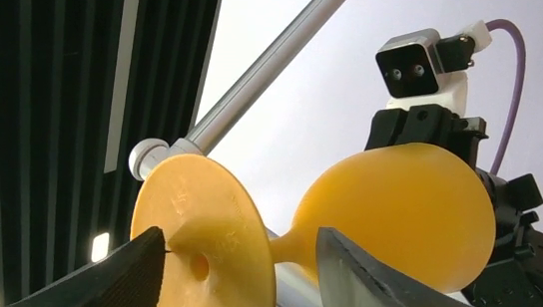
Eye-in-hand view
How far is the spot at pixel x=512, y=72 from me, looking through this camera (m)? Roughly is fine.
Its depth is about 0.62 meters.
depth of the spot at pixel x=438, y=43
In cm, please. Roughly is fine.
It's about 32 centimeters away.
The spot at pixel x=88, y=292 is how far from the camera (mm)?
I'd say 84 millimeters.
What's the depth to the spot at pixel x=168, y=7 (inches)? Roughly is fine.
89 inches from the camera.
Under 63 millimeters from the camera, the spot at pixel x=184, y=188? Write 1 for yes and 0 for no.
0
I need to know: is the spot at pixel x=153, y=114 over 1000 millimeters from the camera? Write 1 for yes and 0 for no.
1
